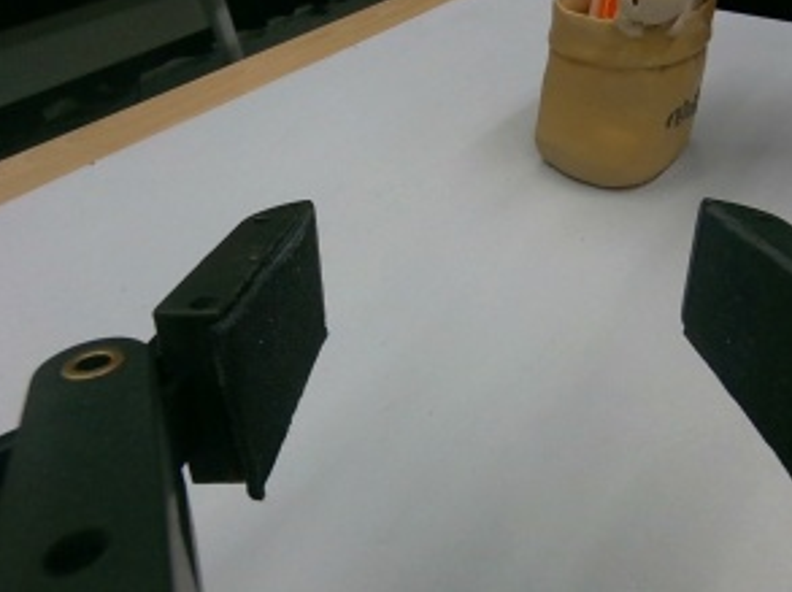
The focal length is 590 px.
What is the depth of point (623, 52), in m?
0.242
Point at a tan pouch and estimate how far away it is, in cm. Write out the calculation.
Position in the image: (623, 82)
Edge pixels: (543, 73), (699, 93)
Span in the image = √((699 - 543)² + (93 - 73)²) = 157 px
True span ≈ 7.2 cm
Distance from the camera = focal length × true span / span in the image = 590 × 7.2 / 157 = 27.1 cm
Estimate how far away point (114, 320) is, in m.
0.241
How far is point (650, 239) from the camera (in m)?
0.258
